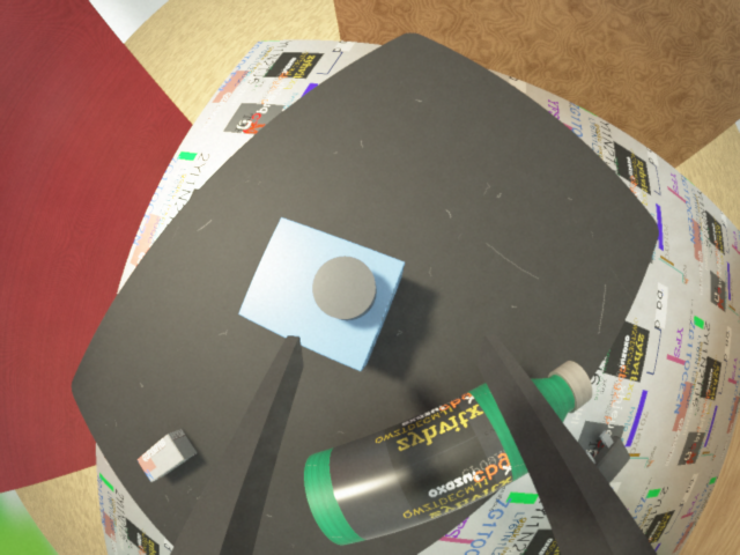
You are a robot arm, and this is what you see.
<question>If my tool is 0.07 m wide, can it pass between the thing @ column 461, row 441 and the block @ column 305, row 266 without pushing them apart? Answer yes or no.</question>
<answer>No</answer>
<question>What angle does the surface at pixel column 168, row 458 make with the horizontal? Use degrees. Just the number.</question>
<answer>0</answer>
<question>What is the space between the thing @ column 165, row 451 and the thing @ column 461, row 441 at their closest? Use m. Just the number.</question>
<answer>0.11</answer>
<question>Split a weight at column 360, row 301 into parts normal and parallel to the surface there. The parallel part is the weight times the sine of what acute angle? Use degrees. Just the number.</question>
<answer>0</answer>
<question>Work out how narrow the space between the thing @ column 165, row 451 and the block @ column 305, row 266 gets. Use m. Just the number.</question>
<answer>0.12</answer>
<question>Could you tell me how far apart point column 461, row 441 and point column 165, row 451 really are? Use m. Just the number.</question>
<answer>0.21</answer>
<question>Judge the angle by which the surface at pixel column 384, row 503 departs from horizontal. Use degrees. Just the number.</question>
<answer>8</answer>
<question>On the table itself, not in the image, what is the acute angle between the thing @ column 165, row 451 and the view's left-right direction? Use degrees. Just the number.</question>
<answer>39</answer>
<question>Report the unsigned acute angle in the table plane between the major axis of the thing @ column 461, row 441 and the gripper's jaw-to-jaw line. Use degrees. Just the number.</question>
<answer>24</answer>
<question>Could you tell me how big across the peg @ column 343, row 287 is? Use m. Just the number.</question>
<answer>0.03</answer>
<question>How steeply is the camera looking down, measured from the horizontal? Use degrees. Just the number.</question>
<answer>78</answer>
